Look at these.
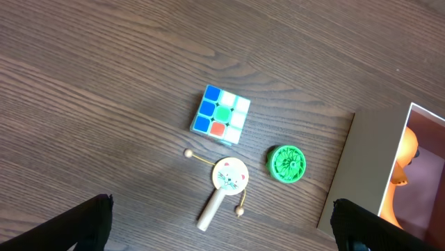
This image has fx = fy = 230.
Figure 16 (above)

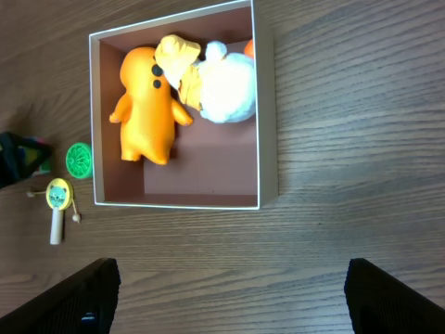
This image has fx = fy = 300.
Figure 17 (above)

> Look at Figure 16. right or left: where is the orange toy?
right
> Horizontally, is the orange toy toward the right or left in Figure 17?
left
